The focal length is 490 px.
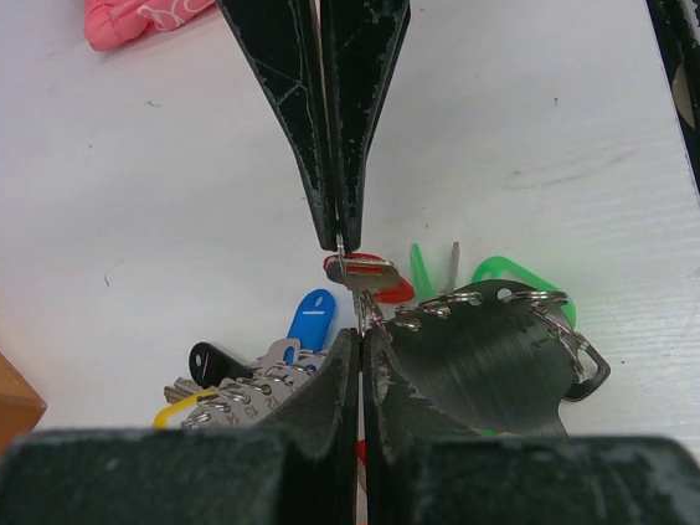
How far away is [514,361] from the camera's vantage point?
0.131m

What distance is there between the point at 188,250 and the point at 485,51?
19.1 centimetres

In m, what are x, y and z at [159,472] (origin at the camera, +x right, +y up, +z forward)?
(-0.013, -0.014, 0.032)

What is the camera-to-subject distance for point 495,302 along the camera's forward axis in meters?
0.132

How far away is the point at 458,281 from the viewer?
201 mm

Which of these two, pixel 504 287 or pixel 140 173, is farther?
pixel 140 173

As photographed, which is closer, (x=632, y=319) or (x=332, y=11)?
(x=332, y=11)

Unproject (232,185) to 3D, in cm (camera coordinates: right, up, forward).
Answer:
(-6.7, 4.4, 28.2)

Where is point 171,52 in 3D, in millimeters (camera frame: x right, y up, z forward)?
(-132, 156, 368)

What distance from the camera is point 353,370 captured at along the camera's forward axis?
10.8 centimetres

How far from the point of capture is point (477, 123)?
228 millimetres

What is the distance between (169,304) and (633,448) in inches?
10.29

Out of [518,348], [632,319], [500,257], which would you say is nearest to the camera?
[518,348]

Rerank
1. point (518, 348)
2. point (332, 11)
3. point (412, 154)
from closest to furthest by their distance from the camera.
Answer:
1. point (332, 11)
2. point (518, 348)
3. point (412, 154)

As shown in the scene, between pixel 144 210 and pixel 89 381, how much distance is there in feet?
0.349

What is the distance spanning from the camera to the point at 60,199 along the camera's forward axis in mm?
352

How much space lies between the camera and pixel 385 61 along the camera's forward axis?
0.105 metres

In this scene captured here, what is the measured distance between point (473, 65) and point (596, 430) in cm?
17.9

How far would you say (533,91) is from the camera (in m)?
0.222

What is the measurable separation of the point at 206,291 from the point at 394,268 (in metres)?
0.134

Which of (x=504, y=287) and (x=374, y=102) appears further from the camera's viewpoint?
(x=504, y=287)

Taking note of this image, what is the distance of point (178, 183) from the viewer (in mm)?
303

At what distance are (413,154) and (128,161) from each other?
8.15 inches
